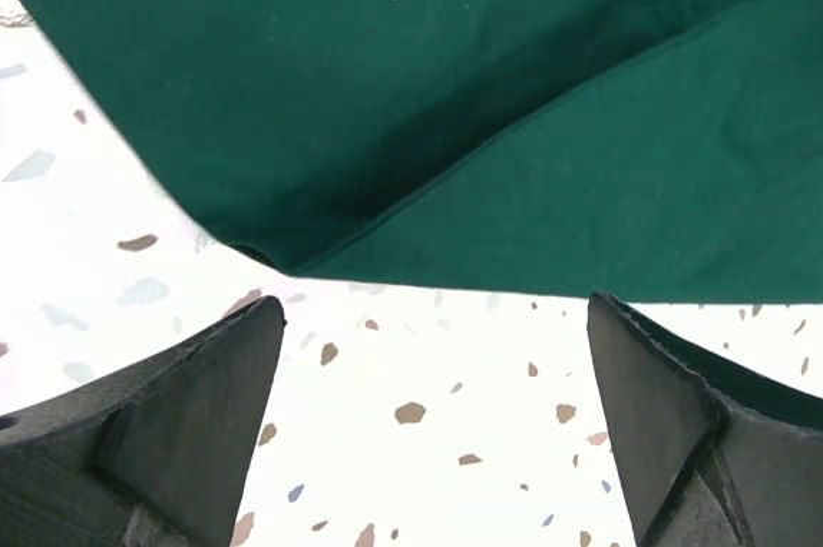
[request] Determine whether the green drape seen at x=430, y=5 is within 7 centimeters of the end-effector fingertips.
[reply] No.
